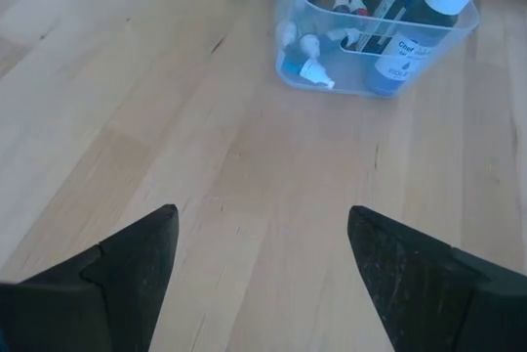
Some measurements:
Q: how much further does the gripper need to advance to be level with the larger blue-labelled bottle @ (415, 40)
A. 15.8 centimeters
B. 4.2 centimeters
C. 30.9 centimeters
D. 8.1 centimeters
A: A. 15.8 centimeters
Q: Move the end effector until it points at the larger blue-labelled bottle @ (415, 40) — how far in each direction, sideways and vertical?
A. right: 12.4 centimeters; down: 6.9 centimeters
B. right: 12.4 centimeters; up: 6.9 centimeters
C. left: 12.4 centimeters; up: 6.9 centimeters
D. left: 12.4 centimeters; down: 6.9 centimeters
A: B. right: 12.4 centimeters; up: 6.9 centimeters
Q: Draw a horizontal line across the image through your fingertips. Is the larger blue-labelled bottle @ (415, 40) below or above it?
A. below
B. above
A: B. above
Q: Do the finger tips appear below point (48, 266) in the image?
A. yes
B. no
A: B. no
